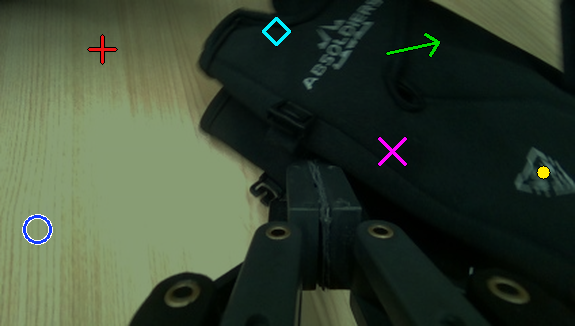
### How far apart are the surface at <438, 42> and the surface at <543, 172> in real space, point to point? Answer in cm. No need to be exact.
8cm

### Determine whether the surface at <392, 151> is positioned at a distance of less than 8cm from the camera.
No

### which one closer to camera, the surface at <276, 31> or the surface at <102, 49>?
The surface at <276, 31>

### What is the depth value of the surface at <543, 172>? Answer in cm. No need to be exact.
10cm

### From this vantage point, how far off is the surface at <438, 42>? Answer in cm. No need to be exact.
15cm

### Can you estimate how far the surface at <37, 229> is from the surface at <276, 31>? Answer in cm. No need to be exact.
14cm

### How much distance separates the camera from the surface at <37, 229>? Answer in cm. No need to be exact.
12cm

